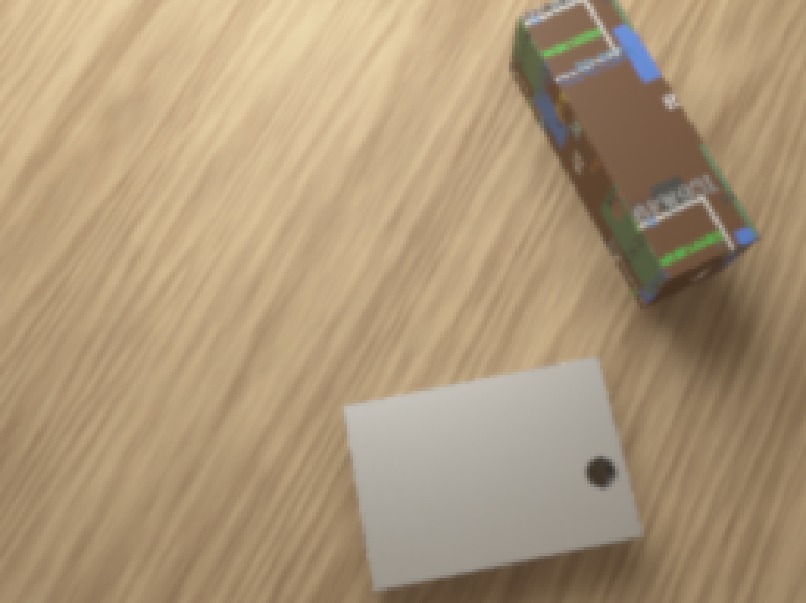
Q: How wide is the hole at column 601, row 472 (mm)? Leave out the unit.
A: 20
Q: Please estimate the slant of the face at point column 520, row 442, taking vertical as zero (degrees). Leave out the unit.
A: 90
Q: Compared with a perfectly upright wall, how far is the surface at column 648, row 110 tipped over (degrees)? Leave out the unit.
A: 90
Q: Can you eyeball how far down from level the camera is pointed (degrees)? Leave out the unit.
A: 76
